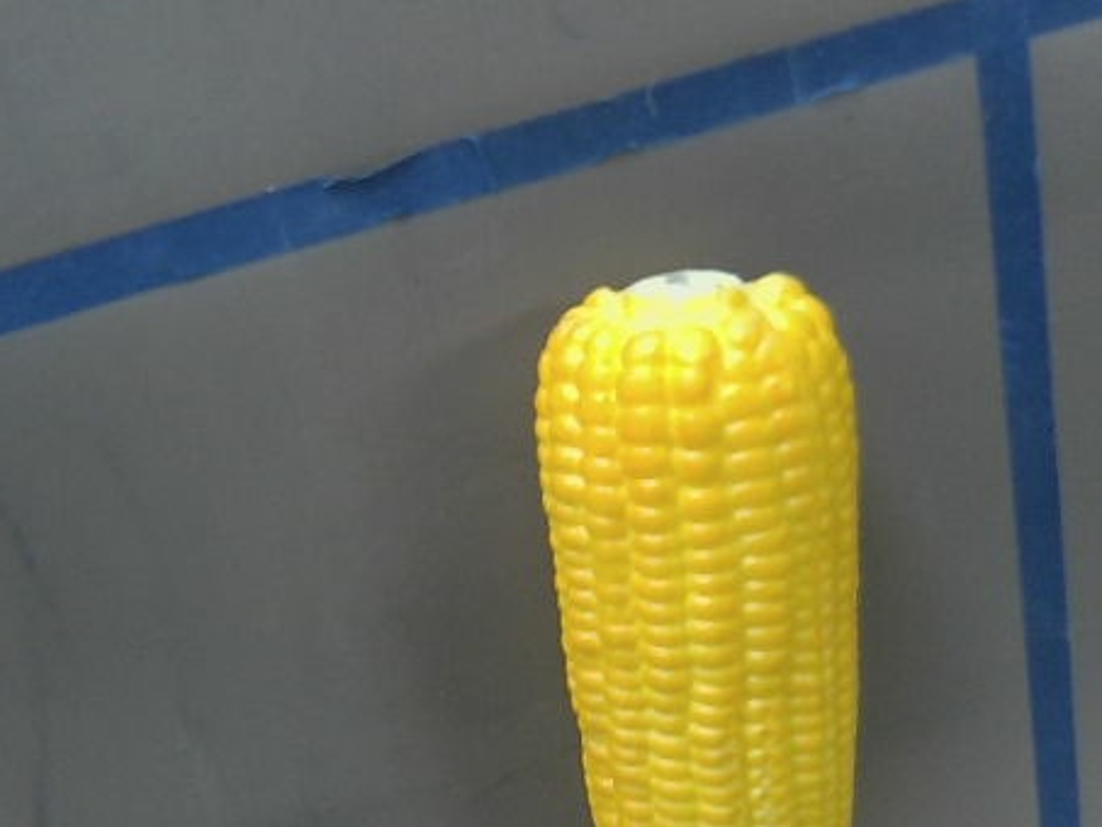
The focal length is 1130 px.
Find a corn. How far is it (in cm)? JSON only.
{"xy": [696, 417], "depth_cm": 16.3}
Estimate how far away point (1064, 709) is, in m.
0.243
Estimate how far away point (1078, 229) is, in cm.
20.6
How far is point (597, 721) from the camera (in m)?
0.194
